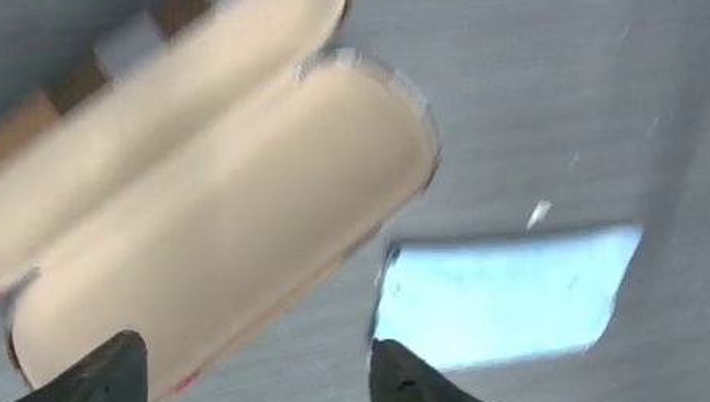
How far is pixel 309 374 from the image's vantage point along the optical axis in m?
0.293

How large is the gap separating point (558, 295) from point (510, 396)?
59 millimetres

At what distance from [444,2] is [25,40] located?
0.487 ft

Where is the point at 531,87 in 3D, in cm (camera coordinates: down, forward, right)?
(-4.6, 29.7, 7.1)

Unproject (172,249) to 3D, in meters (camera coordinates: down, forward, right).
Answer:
(0.017, 0.226, -0.062)

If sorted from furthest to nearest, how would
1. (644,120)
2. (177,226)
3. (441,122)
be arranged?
(644,120), (441,122), (177,226)

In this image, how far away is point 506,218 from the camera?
314mm

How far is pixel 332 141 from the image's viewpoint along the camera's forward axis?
0.769ft

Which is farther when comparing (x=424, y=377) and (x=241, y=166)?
(x=241, y=166)

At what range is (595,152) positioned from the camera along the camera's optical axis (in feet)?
1.071

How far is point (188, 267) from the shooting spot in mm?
223

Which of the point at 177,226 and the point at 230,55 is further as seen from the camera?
the point at 177,226

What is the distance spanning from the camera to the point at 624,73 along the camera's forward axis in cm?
31.8

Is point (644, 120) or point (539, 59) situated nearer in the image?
point (539, 59)

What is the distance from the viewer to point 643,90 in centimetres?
32.7

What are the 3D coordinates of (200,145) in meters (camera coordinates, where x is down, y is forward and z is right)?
(-0.018, 0.228, -0.052)

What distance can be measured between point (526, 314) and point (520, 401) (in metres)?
0.056

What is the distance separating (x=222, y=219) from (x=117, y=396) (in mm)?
121

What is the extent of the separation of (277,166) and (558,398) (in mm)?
230

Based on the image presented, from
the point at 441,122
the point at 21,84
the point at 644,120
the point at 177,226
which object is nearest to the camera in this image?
the point at 21,84

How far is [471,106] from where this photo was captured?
28.6 cm

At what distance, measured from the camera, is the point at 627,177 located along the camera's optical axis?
34.1cm

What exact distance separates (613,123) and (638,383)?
0.167m
